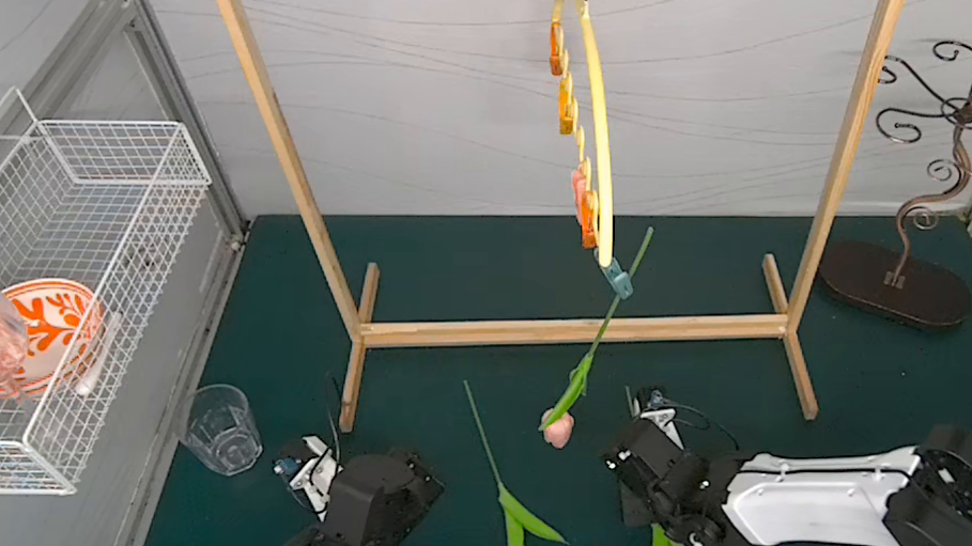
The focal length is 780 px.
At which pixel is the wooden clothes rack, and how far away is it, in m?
(783, 328), 1.081 m
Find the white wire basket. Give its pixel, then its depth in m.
(78, 228), 0.789 m
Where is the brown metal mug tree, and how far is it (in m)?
(860, 275), 1.145 m
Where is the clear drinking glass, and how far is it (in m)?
(222, 432), 0.988 m
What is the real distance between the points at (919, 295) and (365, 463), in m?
0.823
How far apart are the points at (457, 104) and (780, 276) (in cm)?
52.9
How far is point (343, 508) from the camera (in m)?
0.632
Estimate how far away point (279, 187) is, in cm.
84.2
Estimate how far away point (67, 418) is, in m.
0.606
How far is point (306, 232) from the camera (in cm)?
89.5
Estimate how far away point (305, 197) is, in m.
0.862
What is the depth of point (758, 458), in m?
0.680
